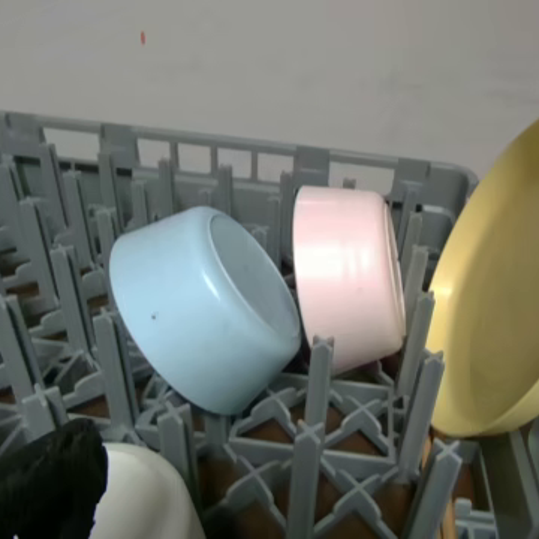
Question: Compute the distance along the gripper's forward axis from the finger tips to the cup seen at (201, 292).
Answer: 12.7 centimetres

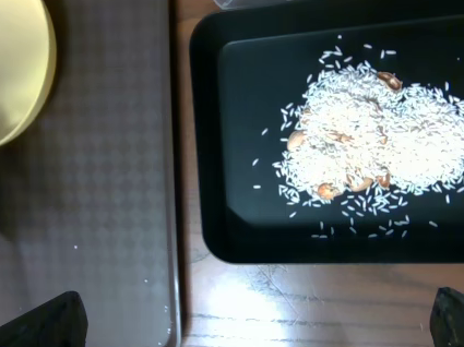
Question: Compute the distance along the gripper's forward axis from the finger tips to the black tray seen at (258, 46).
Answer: 23.7 centimetres

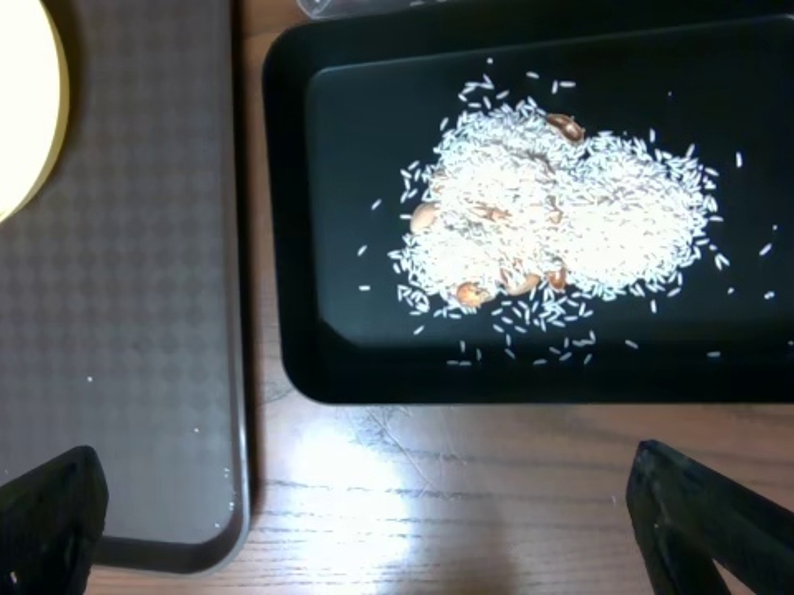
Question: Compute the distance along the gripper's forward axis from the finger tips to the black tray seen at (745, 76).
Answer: 20.5 centimetres

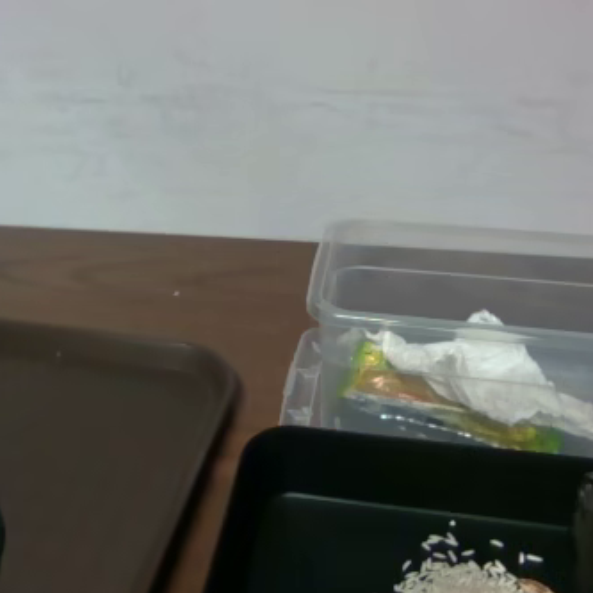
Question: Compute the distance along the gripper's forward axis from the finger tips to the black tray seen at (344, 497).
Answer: 17.2 centimetres

